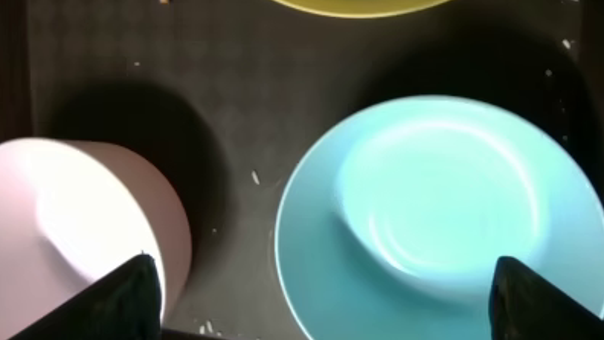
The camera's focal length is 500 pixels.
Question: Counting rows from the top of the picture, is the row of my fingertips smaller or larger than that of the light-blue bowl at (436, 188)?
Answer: Larger.

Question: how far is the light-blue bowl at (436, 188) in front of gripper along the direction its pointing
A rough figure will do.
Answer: 5 inches.

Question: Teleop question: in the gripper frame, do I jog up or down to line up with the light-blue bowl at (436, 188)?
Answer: Down.

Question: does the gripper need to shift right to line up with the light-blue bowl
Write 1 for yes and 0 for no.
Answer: 1

